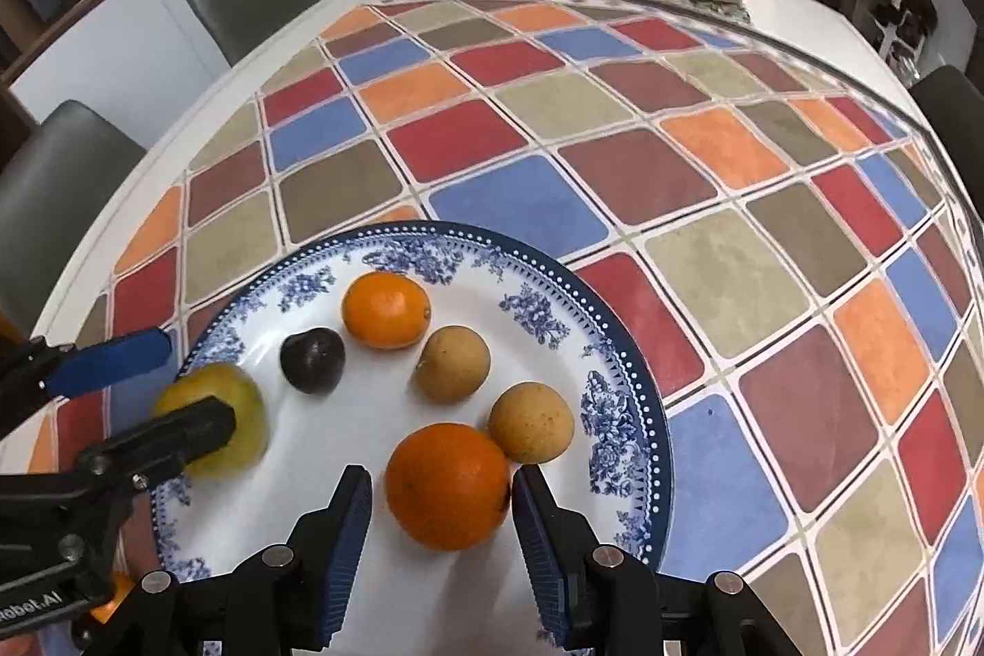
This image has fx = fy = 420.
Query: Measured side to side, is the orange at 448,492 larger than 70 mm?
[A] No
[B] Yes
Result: [A] No
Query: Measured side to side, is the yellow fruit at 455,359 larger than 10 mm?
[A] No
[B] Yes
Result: [B] Yes
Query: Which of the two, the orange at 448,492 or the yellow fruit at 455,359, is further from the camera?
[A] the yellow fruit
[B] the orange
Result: [A] the yellow fruit
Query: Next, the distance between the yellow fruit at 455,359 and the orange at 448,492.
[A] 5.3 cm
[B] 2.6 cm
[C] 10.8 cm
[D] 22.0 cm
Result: [A] 5.3 cm
